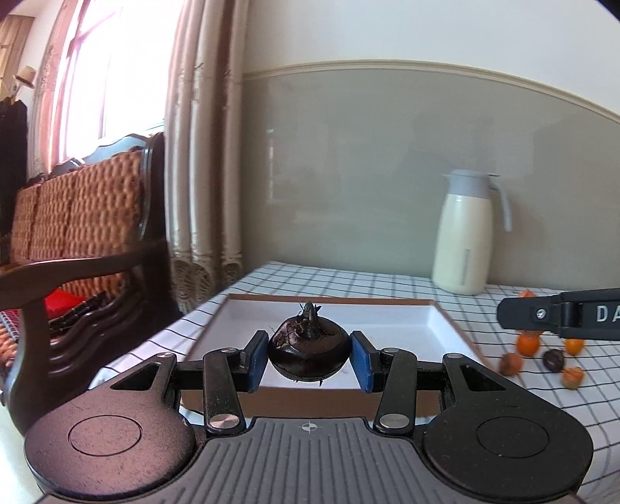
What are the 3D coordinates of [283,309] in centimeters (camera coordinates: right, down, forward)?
(-4.1, 6.4, 44.3)

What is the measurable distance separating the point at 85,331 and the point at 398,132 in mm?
931

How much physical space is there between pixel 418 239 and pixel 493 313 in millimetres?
276

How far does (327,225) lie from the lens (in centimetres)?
74.5

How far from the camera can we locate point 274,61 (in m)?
0.673

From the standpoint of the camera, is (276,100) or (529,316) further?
(276,100)

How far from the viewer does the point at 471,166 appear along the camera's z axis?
0.604 m

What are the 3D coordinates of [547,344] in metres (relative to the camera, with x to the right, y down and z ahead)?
(0.403, 0.130, 0.353)

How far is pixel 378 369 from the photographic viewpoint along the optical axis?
0.100 m

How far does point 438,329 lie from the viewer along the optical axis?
0.404 metres

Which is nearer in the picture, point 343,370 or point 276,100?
point 343,370

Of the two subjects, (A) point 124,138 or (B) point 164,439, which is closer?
(B) point 164,439

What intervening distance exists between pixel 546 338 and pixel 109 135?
170.6cm

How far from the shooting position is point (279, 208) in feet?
2.525

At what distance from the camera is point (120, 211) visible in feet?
2.397

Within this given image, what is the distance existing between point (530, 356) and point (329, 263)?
0.540 metres

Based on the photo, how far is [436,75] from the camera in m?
0.567

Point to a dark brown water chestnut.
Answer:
[308,352]
